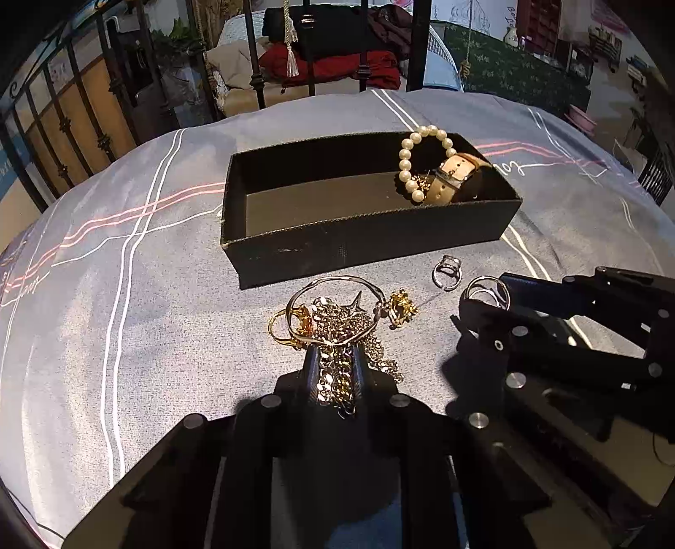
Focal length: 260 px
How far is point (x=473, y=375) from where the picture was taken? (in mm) The camera is 119 mm from point (x=473, y=375).
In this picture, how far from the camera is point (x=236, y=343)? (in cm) 13.4 cm, roughly.
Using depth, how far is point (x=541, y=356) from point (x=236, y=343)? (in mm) About 142 mm.
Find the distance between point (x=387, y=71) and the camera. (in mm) Roughly 775 mm.
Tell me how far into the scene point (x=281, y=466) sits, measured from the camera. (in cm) That's 9.7 cm.
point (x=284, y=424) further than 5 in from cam No.
